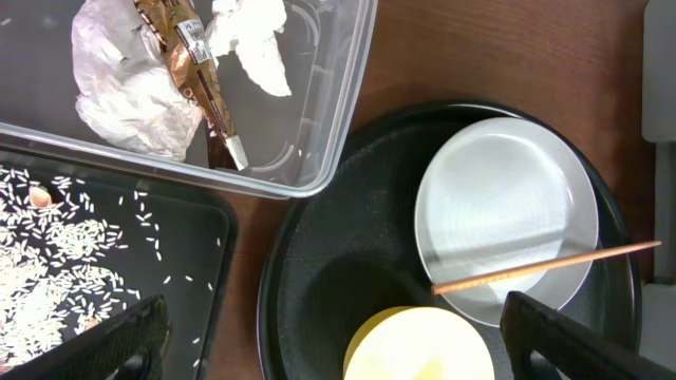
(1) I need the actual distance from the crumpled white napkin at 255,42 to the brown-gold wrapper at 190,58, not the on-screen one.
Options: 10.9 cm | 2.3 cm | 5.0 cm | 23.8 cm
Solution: 5.0 cm
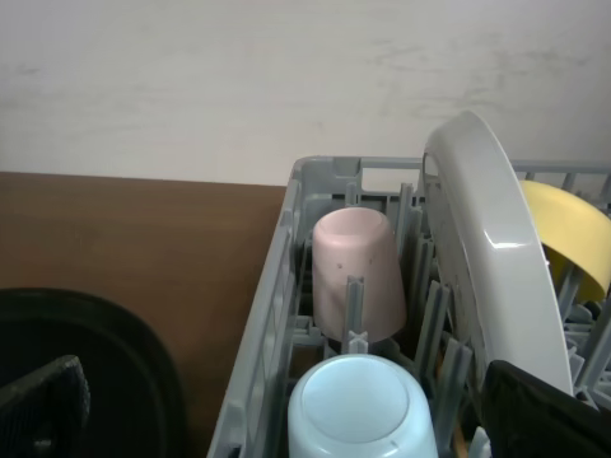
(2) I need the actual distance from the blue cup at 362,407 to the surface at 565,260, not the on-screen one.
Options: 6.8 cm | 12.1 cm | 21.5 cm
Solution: 21.5 cm
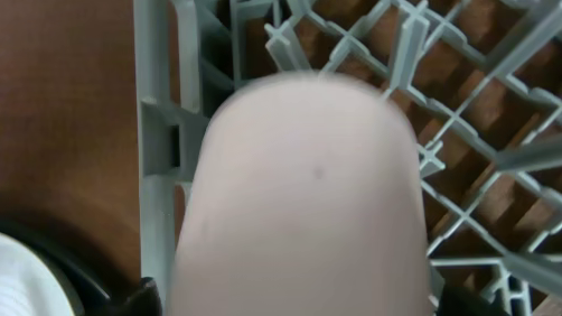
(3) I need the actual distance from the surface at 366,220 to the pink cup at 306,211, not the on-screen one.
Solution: 1.4 cm
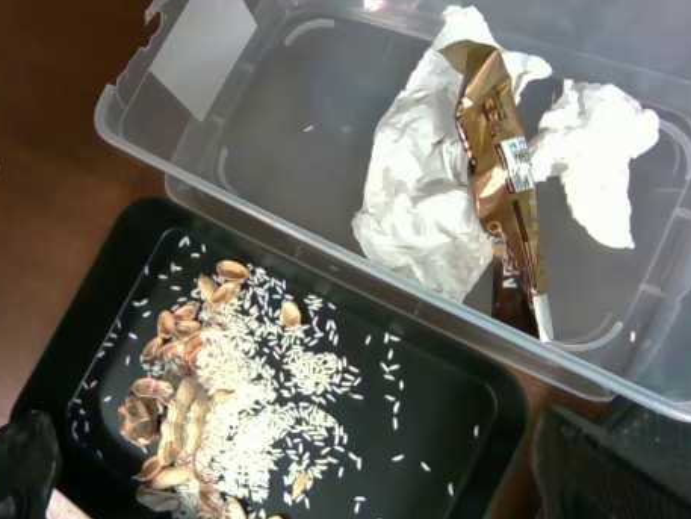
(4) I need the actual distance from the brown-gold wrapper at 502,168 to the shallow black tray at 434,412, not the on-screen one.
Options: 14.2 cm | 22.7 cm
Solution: 14.2 cm
